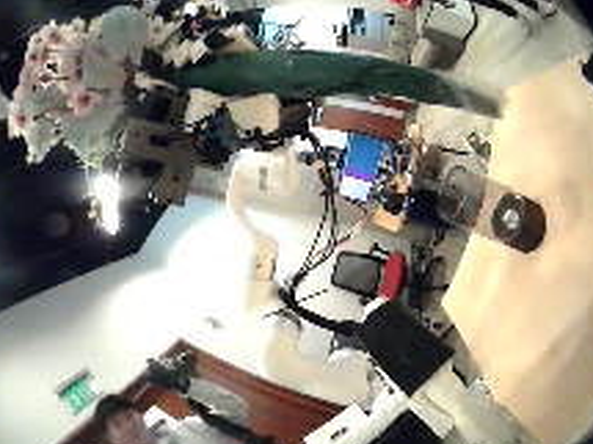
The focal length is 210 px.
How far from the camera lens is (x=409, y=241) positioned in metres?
2.588

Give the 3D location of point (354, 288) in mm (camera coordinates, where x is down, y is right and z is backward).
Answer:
(717, 647, -2198)

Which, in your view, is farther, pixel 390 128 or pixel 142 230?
pixel 390 128

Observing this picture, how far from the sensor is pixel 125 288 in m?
1.719

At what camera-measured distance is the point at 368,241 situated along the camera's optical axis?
8.723 ft

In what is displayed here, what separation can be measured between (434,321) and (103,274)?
3.576 m

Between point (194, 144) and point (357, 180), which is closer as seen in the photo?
point (194, 144)

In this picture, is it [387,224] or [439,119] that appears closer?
[387,224]

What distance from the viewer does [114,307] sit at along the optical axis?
1.439m

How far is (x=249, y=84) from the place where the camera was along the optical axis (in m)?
0.125

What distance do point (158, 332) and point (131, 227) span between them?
5.469 feet

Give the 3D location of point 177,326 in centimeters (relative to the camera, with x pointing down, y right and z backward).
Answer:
(94.1, -104.9, -154.1)

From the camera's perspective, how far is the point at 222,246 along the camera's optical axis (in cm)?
238.3

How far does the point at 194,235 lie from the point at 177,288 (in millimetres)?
749

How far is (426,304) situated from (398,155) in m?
1.528

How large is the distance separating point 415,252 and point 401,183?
144.9 cm

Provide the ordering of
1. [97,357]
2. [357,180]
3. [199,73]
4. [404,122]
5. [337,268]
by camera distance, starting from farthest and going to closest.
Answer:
[404,122] > [337,268] > [357,180] > [97,357] > [199,73]

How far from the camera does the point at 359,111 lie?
372.0 cm

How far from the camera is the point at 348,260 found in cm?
236.7

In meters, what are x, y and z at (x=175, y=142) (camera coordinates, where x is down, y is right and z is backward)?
(-0.067, -0.097, -0.146)

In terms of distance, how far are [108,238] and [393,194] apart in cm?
312.8

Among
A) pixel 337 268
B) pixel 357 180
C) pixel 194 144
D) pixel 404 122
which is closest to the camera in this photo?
pixel 194 144

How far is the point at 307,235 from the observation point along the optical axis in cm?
256.1
